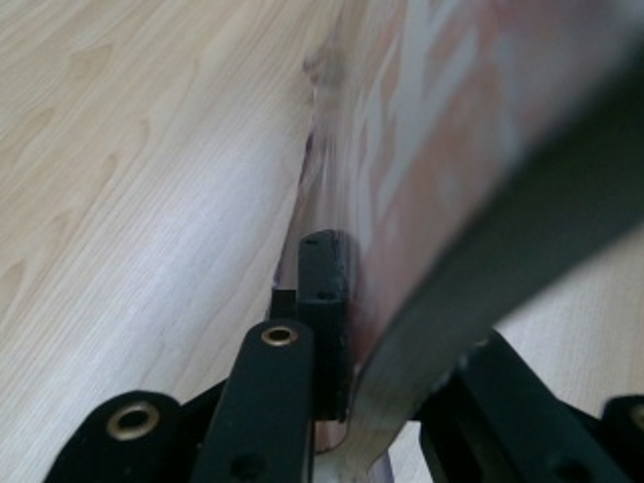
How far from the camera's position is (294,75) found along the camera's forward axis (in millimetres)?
319

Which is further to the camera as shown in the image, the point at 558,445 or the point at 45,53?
the point at 45,53

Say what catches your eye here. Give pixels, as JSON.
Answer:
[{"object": "printed panel", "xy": [443, 172]}]

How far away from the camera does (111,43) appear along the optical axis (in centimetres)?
31.3

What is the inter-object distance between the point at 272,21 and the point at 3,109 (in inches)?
7.94

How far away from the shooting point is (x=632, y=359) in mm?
254

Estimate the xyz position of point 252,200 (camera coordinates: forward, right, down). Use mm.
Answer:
(270, -43, -25)

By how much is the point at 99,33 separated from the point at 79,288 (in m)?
0.201

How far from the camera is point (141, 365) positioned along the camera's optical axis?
0.221 meters

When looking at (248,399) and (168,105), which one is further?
(168,105)

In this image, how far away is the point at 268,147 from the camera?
11.34 inches

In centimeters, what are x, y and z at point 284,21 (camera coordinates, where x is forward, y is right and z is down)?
(34.3, -3.0, -17.4)

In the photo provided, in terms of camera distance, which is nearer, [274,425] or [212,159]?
[274,425]

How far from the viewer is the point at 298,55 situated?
32.8cm

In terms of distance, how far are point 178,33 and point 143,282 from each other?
0.654 ft

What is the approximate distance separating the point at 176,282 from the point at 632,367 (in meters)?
0.262

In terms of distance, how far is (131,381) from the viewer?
21.7cm

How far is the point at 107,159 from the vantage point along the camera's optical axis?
0.270 metres
